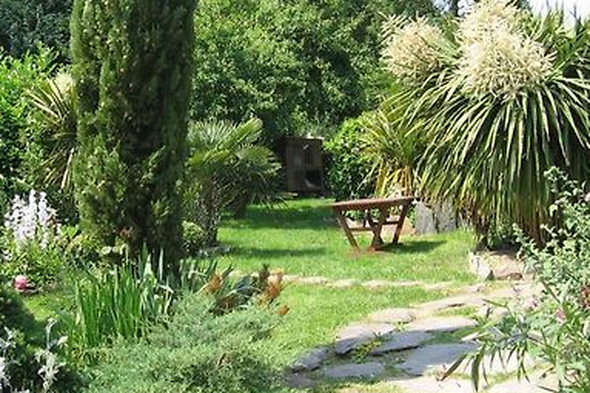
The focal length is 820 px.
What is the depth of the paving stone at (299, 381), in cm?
497.3
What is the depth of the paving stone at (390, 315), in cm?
673.2
